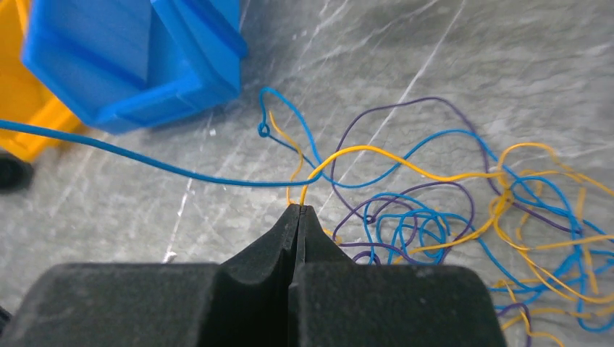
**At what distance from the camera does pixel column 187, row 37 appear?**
22.7 cm

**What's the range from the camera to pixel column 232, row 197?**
28.5 cm

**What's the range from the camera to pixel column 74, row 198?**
36.8 cm

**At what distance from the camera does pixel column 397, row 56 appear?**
25.7 cm

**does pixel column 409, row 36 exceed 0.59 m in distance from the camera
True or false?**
False

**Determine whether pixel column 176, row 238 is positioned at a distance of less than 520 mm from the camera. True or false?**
True

